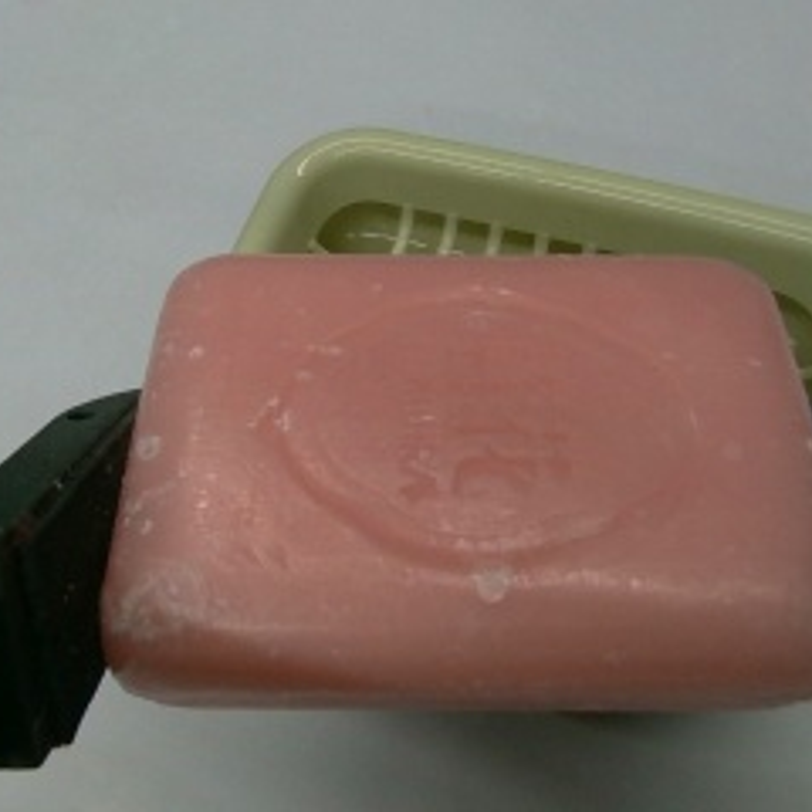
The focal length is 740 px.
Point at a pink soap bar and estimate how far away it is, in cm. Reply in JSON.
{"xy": [478, 495], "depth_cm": 7.2}
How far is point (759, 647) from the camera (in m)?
0.066
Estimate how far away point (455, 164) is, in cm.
14.9
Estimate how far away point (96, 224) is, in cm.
19.4
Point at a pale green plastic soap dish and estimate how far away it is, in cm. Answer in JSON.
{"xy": [373, 194], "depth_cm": 15.9}
